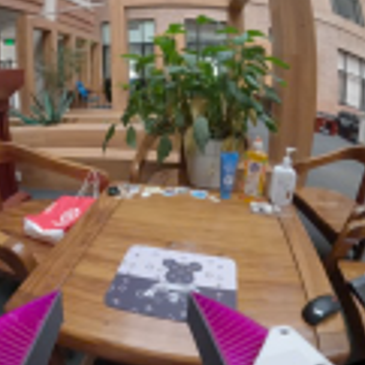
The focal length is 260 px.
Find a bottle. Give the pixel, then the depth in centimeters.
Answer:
(279,179), 88.1 centimeters

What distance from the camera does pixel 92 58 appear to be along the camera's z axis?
737.7cm

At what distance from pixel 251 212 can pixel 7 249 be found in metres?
0.739

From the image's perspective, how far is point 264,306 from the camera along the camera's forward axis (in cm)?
47.0

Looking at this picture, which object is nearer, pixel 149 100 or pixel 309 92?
pixel 149 100

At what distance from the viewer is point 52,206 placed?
1.024 m

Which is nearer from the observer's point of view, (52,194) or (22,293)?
(22,293)

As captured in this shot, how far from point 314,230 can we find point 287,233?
1.452 m

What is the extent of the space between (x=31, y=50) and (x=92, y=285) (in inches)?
230.43

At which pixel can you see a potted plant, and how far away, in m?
(194, 79), 1.231 m

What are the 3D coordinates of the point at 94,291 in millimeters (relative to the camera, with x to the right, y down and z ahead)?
(-165, 214, 467)

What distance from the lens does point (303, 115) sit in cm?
182.6

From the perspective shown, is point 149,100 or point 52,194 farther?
point 52,194

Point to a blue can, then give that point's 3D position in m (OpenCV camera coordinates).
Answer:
(227, 173), at (0.157, -0.032, 0.899)

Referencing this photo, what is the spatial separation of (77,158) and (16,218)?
1.131 meters

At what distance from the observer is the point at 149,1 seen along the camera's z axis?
413.9 cm

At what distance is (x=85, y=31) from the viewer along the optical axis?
6730 mm

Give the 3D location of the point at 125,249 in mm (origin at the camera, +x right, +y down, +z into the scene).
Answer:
(-134, 159, 611)

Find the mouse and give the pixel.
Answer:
(321, 312)

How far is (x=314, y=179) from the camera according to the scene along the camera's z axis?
292.9cm

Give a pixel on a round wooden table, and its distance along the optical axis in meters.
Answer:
(119, 249), 0.608 meters

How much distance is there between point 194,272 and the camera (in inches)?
21.74
